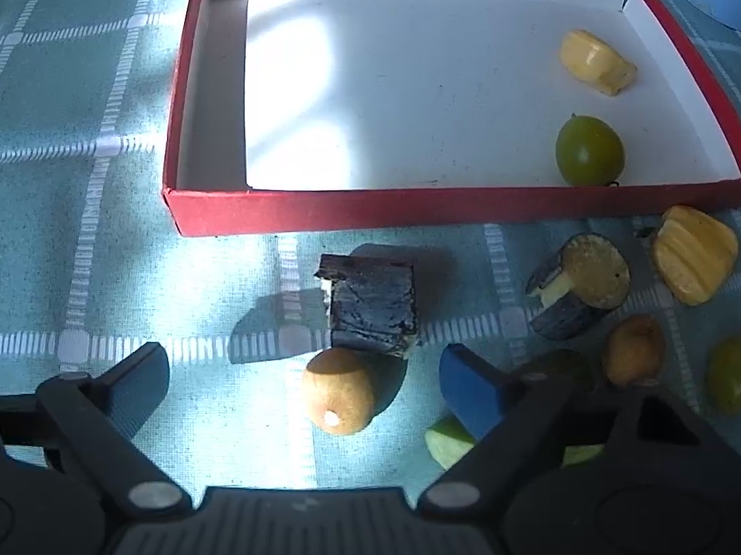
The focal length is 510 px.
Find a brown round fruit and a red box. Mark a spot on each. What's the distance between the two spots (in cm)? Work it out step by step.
Brown round fruit: at (338, 391), depth ≈ 15.9 cm
Red box: at (390, 29), depth ≈ 27.9 cm
Difference across the image ≈ 17.3 cm
Depth difference = 27.9 - 15.9 = 12.0 cm
Total distance = √(difference across the image² + depth difference²) = √(17.3² + 12.0²) = 21.1 cm
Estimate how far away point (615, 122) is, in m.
0.249
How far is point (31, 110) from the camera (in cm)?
25.2
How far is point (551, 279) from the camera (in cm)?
17.9
